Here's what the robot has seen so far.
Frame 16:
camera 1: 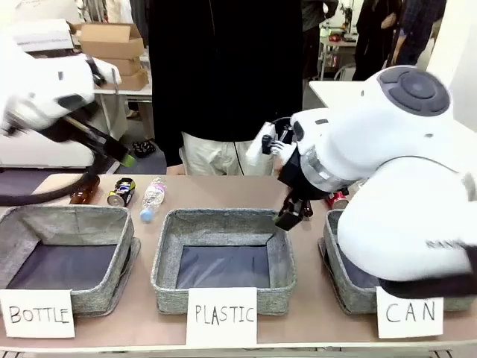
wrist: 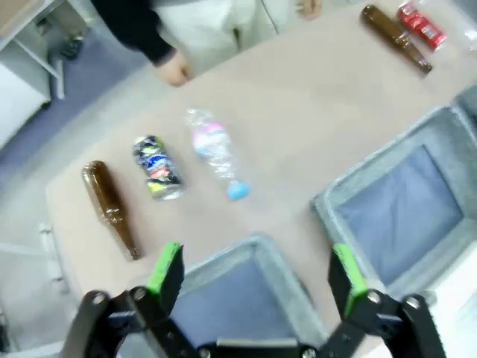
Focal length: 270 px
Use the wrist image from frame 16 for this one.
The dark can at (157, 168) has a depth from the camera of 43 centimeters.
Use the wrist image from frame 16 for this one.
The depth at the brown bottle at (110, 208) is 44 centimeters.
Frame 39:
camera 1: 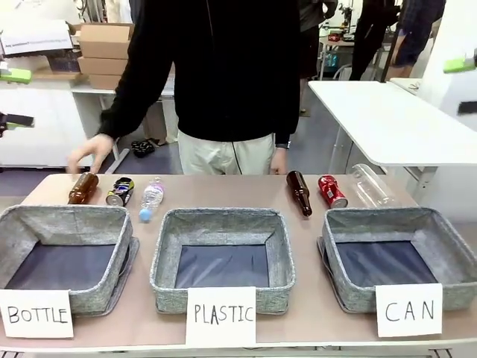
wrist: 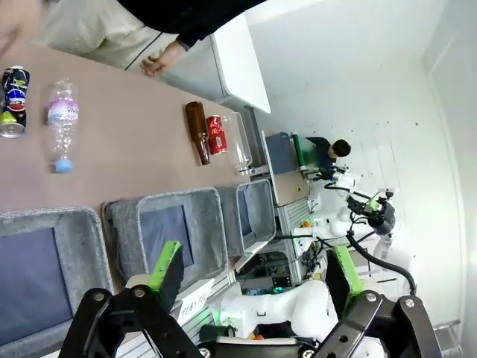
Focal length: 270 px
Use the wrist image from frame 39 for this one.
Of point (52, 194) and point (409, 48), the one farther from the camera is point (409, 48).
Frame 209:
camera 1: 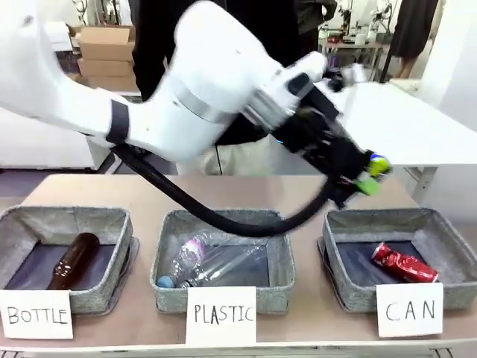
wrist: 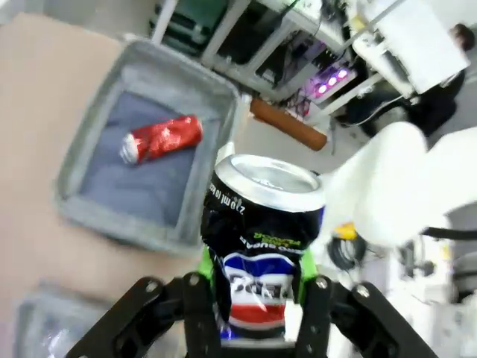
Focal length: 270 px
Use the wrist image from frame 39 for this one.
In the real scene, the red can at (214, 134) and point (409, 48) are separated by 314 centimeters, point to point.
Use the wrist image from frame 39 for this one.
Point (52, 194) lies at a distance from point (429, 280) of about 402 centimeters.
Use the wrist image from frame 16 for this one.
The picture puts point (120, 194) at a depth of 48 centimeters.
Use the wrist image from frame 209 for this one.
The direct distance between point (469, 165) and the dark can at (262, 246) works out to 37 centimeters.
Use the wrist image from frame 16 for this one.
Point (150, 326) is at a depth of 8 centimeters.
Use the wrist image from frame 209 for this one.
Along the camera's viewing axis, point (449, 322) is 68 centimeters out.
